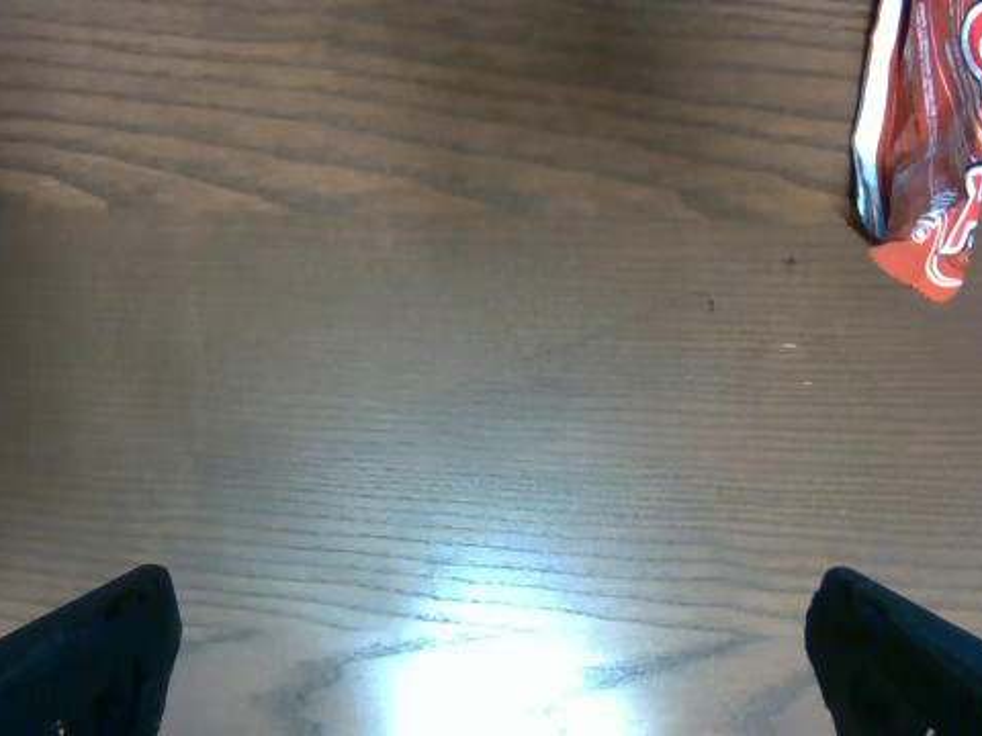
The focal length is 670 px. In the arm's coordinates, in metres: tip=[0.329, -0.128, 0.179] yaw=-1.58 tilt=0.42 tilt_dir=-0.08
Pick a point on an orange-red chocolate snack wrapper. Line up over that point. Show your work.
Orange-red chocolate snack wrapper: at (923, 131)
Going straight down, the gripper lands at: (473, 434)
Error right in the image ≈ 0.184 m
Error up in the image ≈ 0.128 m
Image right, in the arm's axes = (cos(yaw), sin(yaw)) = (cos(-1.58), sin(-1.58)) = (-0.009, -1.000)
Image up, in the arm's axes = (-sin(yaw), cos(yaw)) = (1.000, -0.009)
Move = error right × image right + error up × image up = 0.184 × (-0.009, -1.000) + 0.128 × (1.000, -0.009) = (0.126, -0.185) m
Target = tip + move = (0.329, -0.128) + (0.126, -0.185) = (0.455, -0.313) m
Length of the move = √(0.126² + (-0.185)²) = 0.224 m
Lined up to begin with (within 0.02 m)? 0.224 ≥ 0.02, so no
